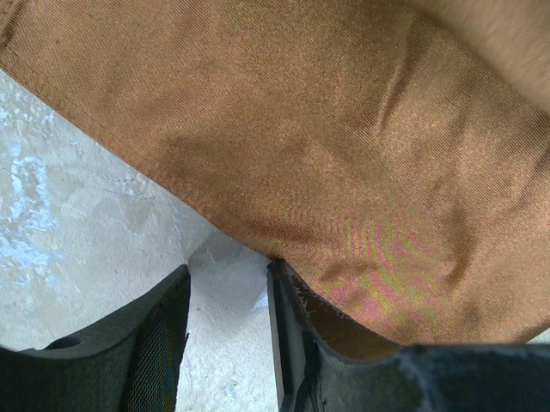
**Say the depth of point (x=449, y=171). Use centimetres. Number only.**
13.4

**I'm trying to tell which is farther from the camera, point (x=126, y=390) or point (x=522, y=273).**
point (x=522, y=273)

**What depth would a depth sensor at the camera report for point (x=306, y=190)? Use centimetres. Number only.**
13.7

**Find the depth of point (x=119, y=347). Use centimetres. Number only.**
7.0

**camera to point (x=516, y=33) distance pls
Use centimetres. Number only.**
10.7

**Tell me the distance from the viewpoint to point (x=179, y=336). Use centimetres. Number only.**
11.5

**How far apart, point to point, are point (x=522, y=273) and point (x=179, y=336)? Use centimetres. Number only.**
13.5

